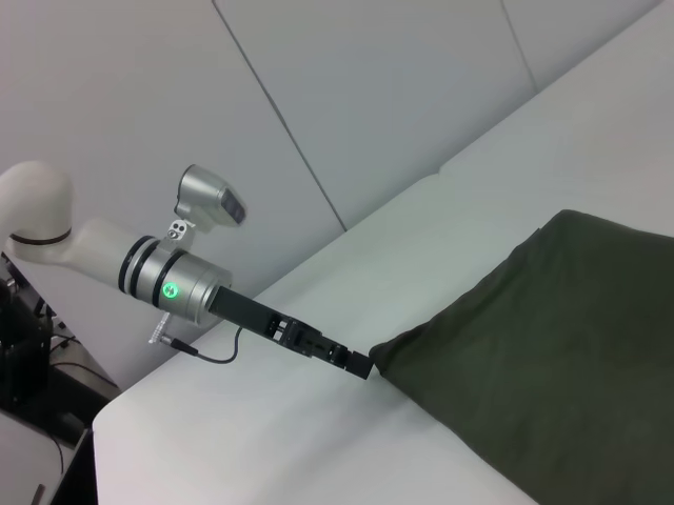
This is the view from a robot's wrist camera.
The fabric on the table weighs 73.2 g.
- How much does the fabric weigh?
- The fabric weighs 73.2 g.
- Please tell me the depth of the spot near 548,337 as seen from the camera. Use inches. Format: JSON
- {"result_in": 20.5}
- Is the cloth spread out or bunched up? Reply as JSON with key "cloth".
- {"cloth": "spread out"}
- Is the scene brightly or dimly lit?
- The scene is brightly lit.
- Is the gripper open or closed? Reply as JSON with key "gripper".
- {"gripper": "closed"}
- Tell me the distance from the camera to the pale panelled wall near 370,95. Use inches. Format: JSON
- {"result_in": 36.9}
